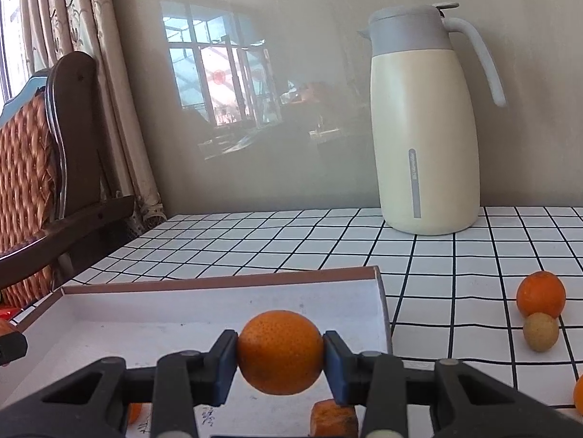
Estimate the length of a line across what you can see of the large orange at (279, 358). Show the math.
Physical size ≈ 3.1 cm
Opposite edges: (279, 310), (279, 395)
Size in the image = 395 − 310 = 85 px
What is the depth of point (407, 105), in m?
0.35
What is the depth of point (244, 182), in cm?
64.7
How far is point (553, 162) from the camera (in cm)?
39.6
